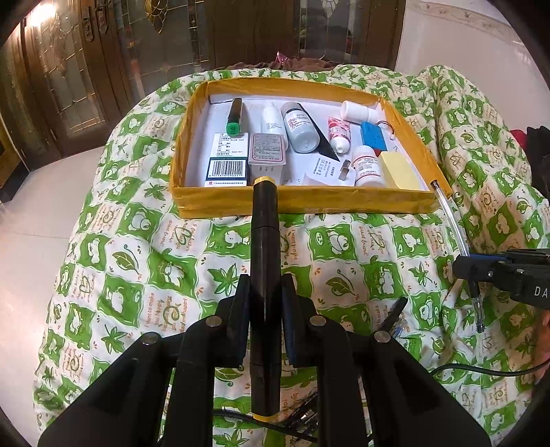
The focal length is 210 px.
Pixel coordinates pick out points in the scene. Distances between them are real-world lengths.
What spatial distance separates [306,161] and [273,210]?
0.437 ft

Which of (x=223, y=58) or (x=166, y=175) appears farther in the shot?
(x=223, y=58)

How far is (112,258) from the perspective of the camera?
0.491 feet

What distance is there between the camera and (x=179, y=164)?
17.7 centimetres

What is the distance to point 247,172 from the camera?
0.18 metres

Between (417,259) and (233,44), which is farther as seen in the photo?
(233,44)

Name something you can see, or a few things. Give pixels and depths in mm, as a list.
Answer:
- grey box (268,154): 186 mm
- green-capped marker (234,116): 201 mm
- white tube (271,118): 228 mm
- small white bottle (367,165): 193 mm
- black marker (263,281): 105 mm
- blue battery pack (372,136): 250 mm

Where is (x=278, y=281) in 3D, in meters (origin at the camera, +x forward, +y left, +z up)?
(0.108, -0.007, -0.029)

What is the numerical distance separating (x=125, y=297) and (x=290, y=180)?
19.0 centimetres

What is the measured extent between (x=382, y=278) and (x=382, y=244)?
0.03 m

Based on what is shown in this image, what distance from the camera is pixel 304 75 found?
315mm

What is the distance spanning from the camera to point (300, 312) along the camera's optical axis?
0.09 meters

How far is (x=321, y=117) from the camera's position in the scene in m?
0.28

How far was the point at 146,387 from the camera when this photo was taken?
4.2 centimetres

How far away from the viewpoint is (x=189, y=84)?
0.27 metres

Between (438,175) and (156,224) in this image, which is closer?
(156,224)

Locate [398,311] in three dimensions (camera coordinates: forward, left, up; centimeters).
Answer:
(14.1, -11.1, -7.1)

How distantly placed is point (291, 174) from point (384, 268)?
13.3 cm
